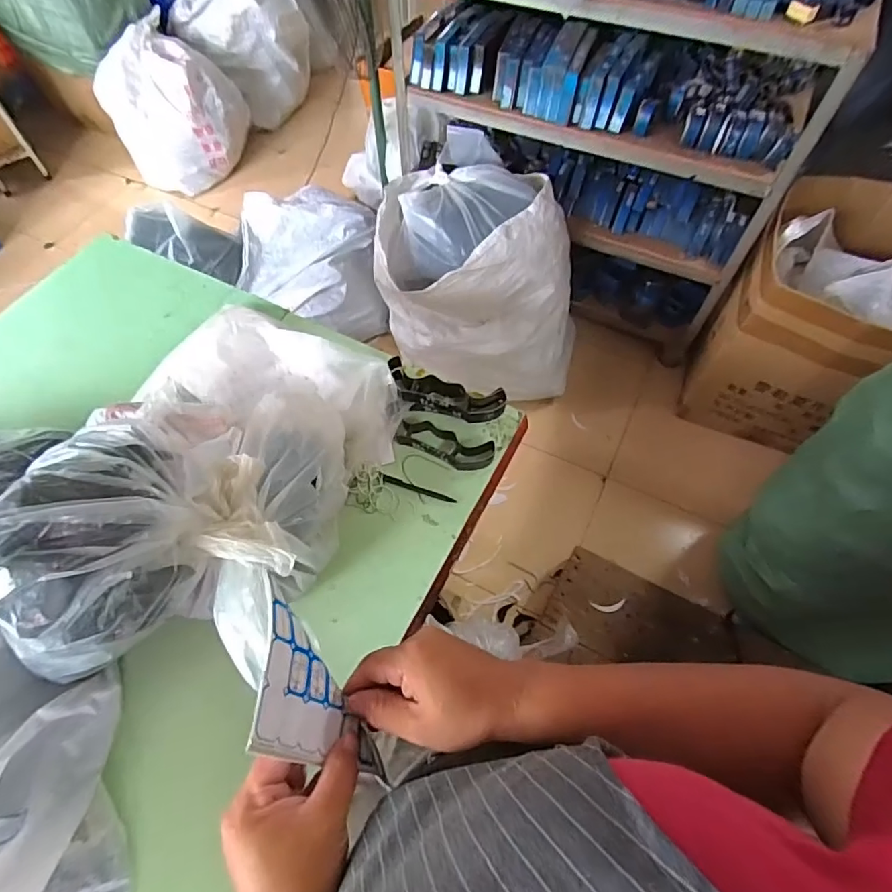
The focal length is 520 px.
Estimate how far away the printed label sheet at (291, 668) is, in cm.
34.6
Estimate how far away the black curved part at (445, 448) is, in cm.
89.2
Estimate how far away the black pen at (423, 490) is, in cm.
86.6
